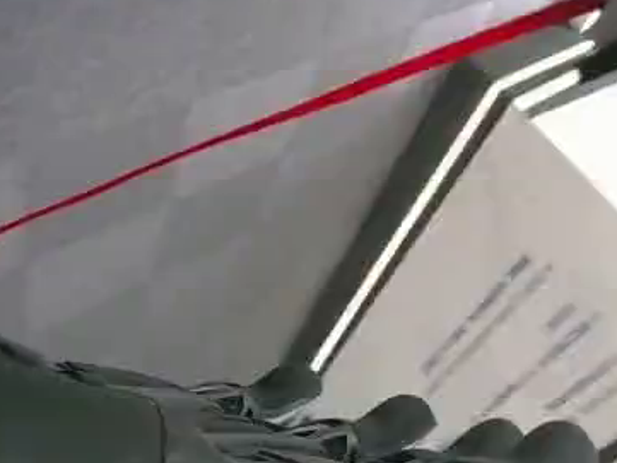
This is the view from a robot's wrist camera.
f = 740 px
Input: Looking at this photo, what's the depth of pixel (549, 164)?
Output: I'd estimate 323.6 cm.
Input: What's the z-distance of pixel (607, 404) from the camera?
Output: Maybe 338.4 cm.
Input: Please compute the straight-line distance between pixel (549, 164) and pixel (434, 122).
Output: The distance is about 66.5 cm.
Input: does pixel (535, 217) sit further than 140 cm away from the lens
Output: yes
